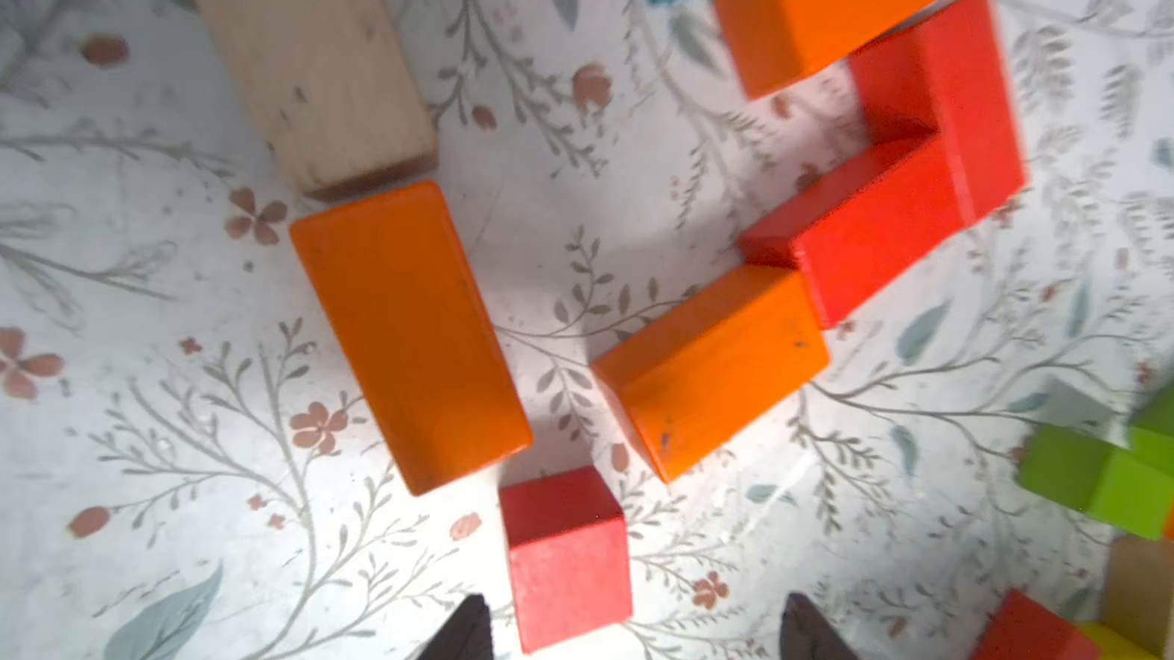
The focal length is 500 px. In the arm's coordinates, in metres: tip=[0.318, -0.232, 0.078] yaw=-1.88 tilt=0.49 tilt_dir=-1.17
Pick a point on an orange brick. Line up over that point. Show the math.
Orange brick: pixel (381, 253)
Spot straight below the gripper: (582, 529)
Gap right in the image: about -0.040 m
Gap up in the image: about 0.064 m
Image right, in the arm's axes = (cos(yaw), sin(yaw)) = (cos(-1.88), sin(-1.88)) = (-0.304, -0.953)
Image up, in the arm's axes = (-sin(yaw), cos(yaw)) = (0.953, -0.304)
Move = gap right * image right + gap up * image up = -0.040 * (-0.304, -0.953) + 0.064 * (0.953, -0.304) = (0.073, 0.019) m
Goal = tip + move = (0.318, -0.232) + (0.073, 0.019) = (0.391, -0.213) m
Length of the move = sqrt(0.073^2 + 0.019^2) = 0.075 m
Already lined up (within 0.02 m)? 0.075 >= 0.02, so no
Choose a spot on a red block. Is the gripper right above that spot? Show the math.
Red block: pixel (565, 524)
Spot straight below the gripper: (582, 529)
Gap right in the image: about -0.003 m
Gap up in the image: about 0.000 m
Image right, in the arm's axes = (cos(yaw), sin(yaw)) = (cos(-1.88), sin(-1.88)) = (-0.304, -0.953)
Image up, in the arm's axes = (-sin(yaw), cos(yaw)) = (0.953, -0.304)
Move = gap right * image right + gap up * image up = -0.003 * (-0.304, -0.953) + 0.000 * (0.953, -0.304) = (0.001, 0.003) m
Goal = tip + move = (0.318, -0.232) + (0.001, 0.003) = (0.319, -0.229) m
Length of the move = sqrt(0.001^2 + 0.003^2) = 0.003 m
Lined up (within 0.02 m)? 0.003 < 0.02, so yes
